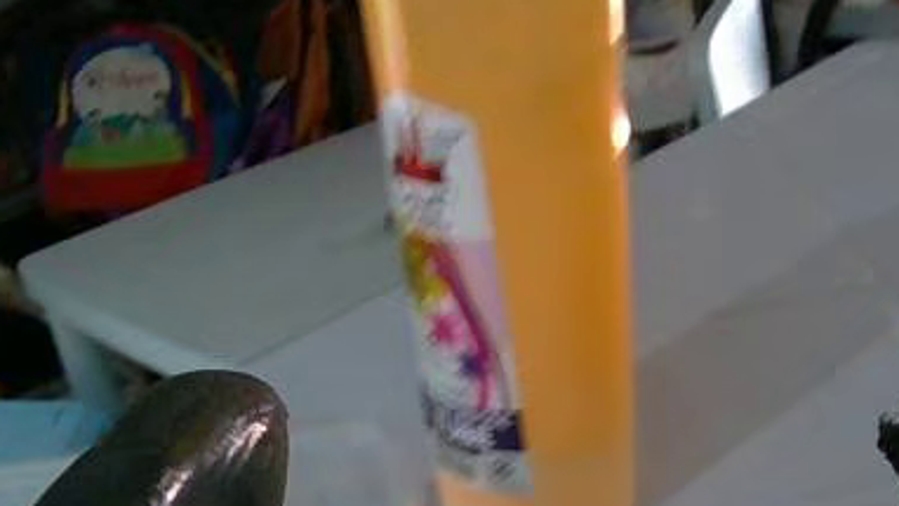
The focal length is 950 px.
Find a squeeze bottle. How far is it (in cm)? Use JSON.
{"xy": [500, 182], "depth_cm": 19.4}
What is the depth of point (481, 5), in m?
0.179
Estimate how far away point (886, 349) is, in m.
0.316
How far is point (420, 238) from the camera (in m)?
0.205
